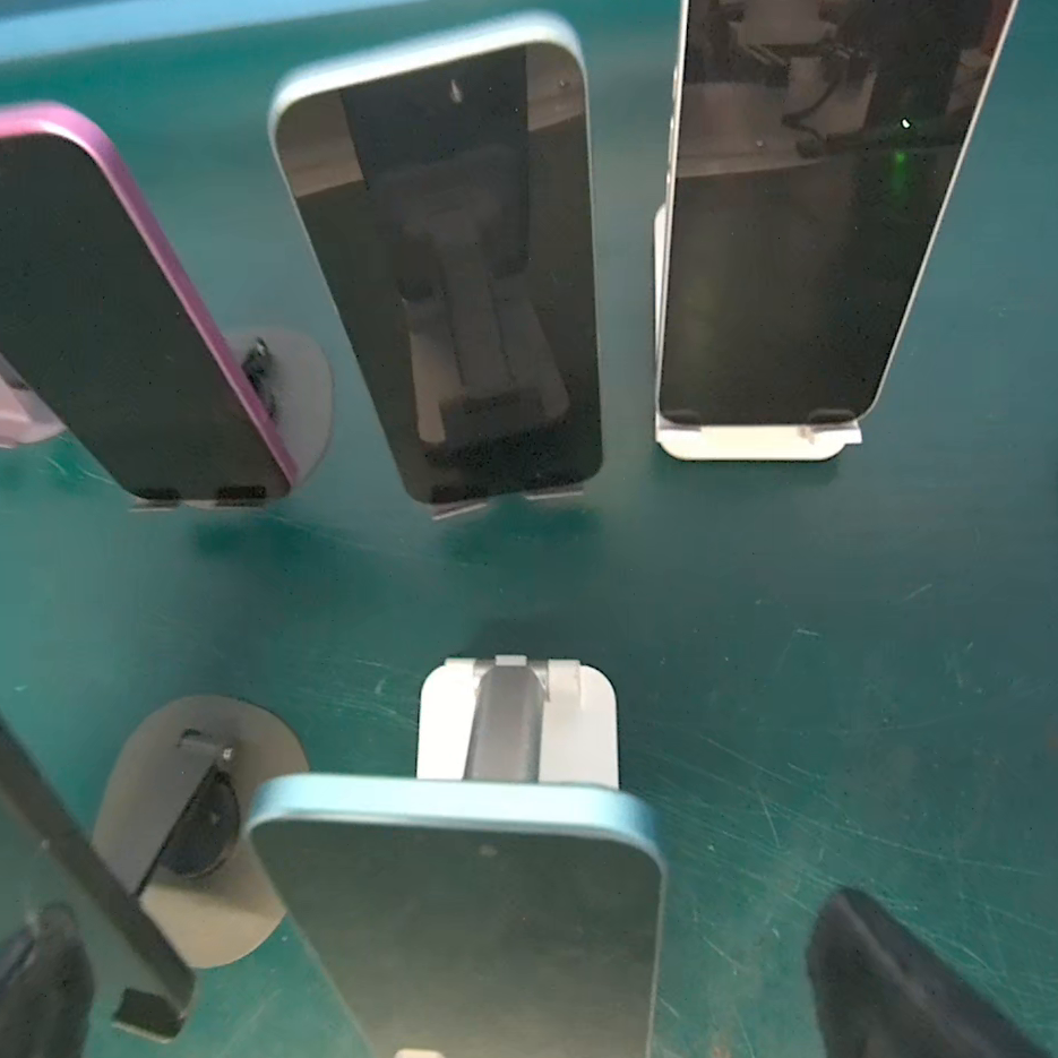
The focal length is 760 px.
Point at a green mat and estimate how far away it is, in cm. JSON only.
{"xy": [871, 608], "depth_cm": 25.5}
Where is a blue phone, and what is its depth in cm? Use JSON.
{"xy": [472, 939], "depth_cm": 14.5}
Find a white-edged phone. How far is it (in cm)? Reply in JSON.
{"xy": [837, 175], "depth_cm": 20.0}
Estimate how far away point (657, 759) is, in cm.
25.3
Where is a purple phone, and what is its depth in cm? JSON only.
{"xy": [70, 302], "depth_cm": 21.1}
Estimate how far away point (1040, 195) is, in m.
0.29
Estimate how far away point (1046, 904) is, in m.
0.22
